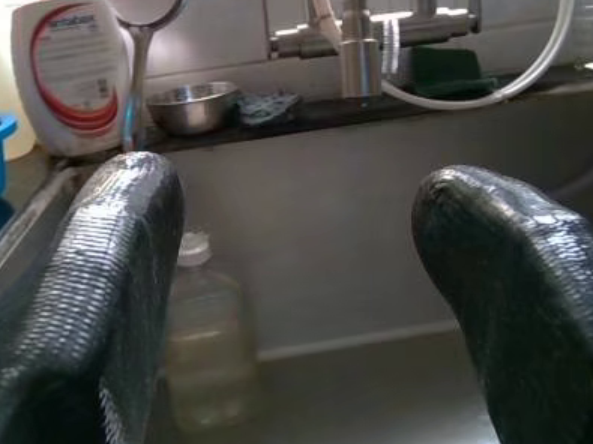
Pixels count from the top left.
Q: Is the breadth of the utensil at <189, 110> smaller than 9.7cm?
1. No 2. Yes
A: 2. Yes
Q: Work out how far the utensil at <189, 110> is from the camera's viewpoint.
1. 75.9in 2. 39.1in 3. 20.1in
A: 3. 20.1in
